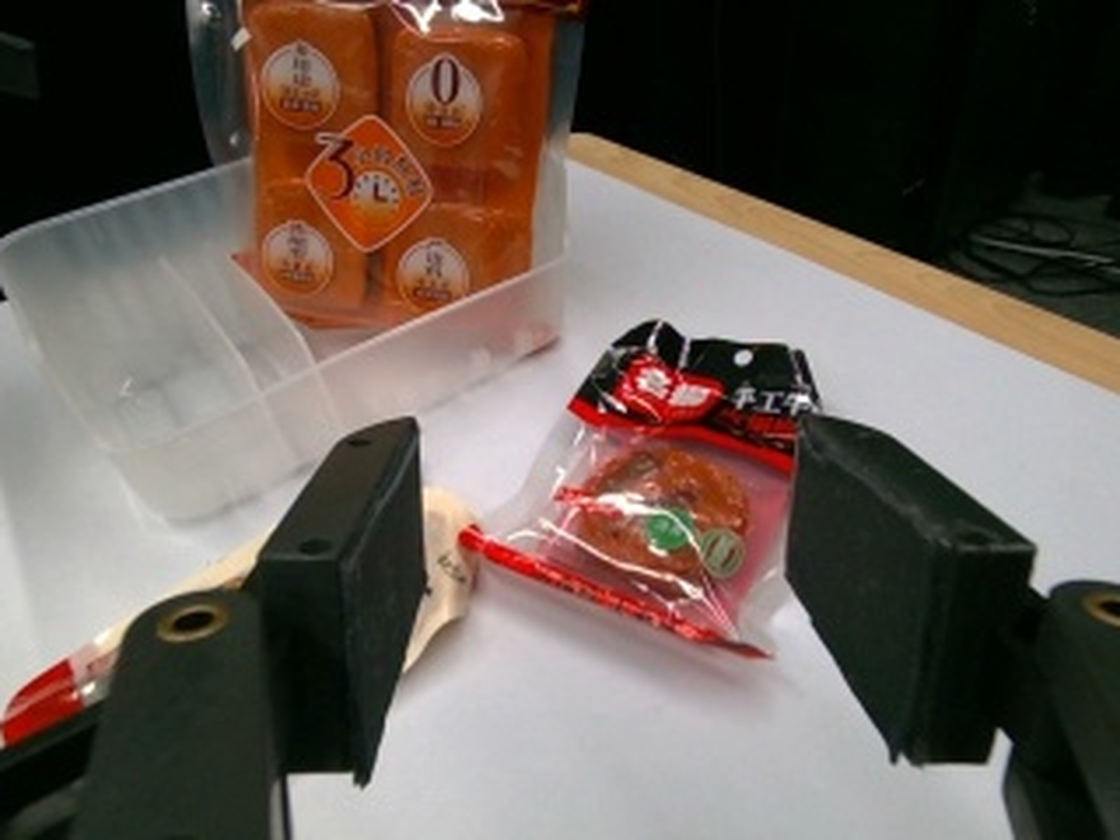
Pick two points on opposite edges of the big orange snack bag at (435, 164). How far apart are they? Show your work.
Actual size ≈ 15.0 cm
Edge pixels: (253, 164), (561, 164)
Size in pixels = 561 - 253 = 308 px
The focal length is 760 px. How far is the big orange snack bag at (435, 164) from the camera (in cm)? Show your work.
Depth = focal length · actual size / size in pixels = 760 · 15.0 / 308 = 37.0 cm
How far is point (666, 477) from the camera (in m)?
0.283
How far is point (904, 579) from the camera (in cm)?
7.5
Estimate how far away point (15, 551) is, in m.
0.315
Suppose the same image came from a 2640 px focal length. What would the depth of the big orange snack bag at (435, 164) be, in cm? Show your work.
Depth = focal length · actual size / size in pixels = 2640 · 15.0 / 308 = 128.6 cm
